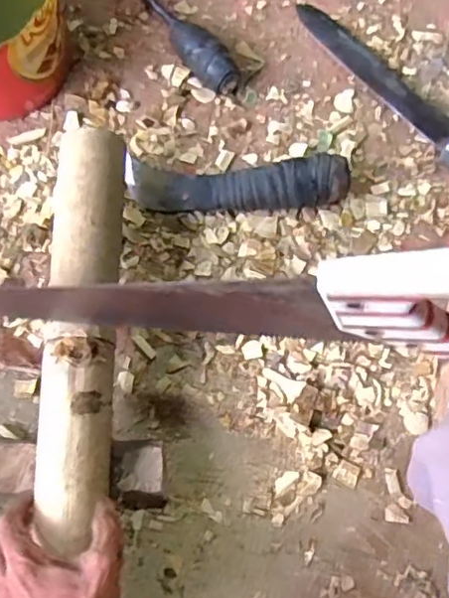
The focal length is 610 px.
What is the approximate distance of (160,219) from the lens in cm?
56.0

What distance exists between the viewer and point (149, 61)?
0.607 metres

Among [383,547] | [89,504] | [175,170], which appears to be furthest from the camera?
[175,170]

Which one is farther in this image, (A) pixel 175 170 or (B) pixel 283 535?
(A) pixel 175 170

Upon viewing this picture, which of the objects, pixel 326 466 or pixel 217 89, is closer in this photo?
pixel 326 466

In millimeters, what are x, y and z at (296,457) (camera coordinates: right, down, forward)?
(60, 134, 512)

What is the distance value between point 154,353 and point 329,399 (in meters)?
0.157

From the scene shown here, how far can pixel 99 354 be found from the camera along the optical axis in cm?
46.4

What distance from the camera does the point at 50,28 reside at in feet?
1.747

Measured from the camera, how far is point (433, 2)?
0.616 m

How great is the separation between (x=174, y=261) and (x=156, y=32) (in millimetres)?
244

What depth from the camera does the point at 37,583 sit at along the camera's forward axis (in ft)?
1.267

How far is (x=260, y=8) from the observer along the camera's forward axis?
61.7cm

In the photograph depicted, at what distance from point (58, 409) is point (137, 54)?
36.6 centimetres

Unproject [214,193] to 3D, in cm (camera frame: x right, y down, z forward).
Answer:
(-1.0, -9.5, 55.2)

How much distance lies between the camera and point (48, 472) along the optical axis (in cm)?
44.4

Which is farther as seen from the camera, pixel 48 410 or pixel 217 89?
pixel 217 89

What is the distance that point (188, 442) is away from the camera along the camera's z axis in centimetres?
51.7

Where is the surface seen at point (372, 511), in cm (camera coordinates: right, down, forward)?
(12.1, 17.5, 50.3)

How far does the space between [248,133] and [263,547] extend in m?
0.371

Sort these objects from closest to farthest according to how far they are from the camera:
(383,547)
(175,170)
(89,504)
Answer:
(89,504), (383,547), (175,170)

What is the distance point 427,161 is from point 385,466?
0.913ft

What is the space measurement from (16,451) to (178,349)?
15.9 cm
